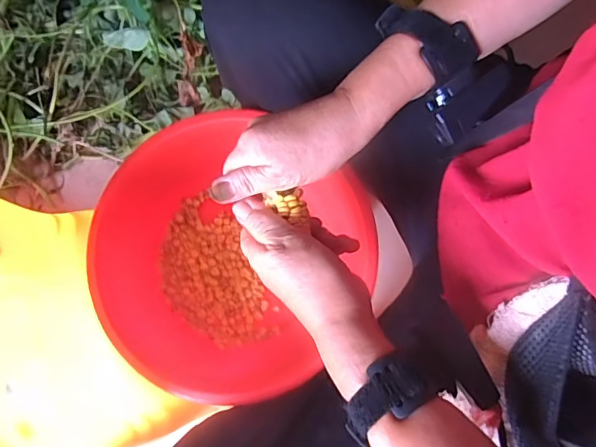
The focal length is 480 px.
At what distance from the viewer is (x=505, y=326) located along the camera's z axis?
1.080 feet

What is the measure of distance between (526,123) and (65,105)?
77.8cm

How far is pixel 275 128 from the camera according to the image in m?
0.345

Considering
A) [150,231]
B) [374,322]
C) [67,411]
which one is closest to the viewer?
[374,322]

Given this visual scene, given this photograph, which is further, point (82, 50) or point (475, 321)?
point (82, 50)

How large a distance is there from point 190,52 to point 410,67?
21.60 inches

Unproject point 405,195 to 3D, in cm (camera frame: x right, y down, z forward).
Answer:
(10.6, -2.8, 47.5)

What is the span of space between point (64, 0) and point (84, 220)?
536 mm

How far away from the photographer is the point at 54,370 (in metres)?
0.410

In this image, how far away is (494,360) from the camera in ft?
1.138

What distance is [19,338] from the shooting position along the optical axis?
0.392 metres

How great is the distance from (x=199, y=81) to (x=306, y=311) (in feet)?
2.046

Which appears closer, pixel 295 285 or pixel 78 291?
pixel 295 285

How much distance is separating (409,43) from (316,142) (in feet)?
0.316

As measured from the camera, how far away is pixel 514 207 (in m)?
0.317

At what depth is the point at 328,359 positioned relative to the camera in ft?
1.042

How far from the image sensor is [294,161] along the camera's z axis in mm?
343

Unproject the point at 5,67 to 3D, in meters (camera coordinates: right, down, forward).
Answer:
(-0.498, -0.265, 0.816)

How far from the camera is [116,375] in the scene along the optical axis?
1.571ft

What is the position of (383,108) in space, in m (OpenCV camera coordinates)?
(0.061, -0.082, 0.342)

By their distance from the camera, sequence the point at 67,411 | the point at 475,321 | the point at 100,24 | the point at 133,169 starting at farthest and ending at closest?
the point at 100,24, the point at 133,169, the point at 67,411, the point at 475,321

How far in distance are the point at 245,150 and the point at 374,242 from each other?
159 mm
